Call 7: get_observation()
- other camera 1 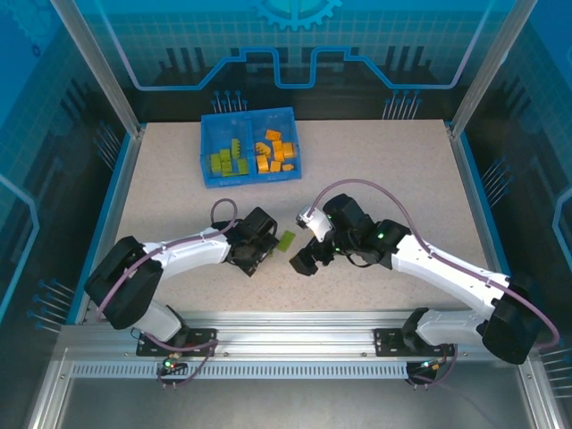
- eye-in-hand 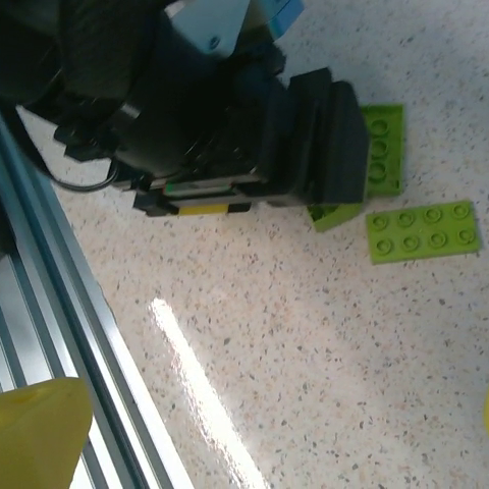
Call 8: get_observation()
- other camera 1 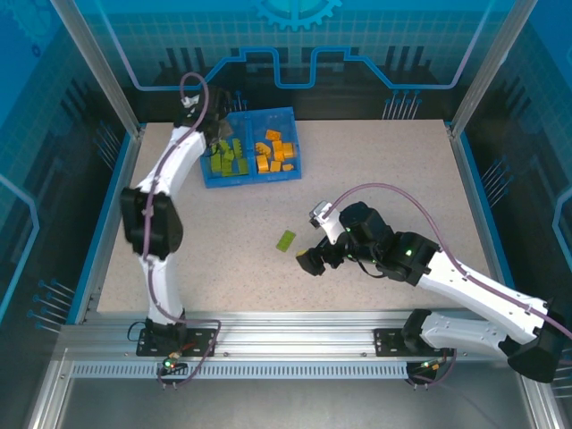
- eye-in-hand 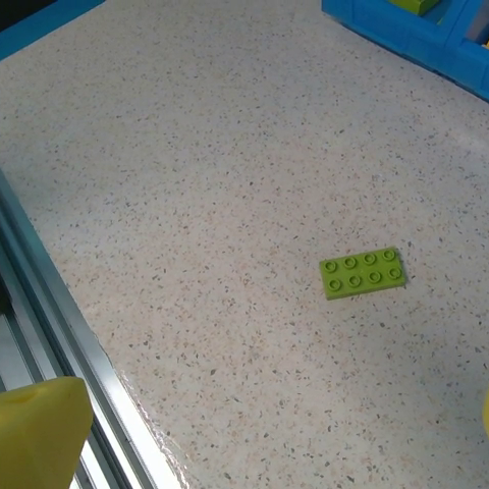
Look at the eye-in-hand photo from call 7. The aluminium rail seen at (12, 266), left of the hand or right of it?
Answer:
left
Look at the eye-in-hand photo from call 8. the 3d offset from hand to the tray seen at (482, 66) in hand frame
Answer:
right: 17.5 cm, up: 6.2 cm, forward: 31.4 cm
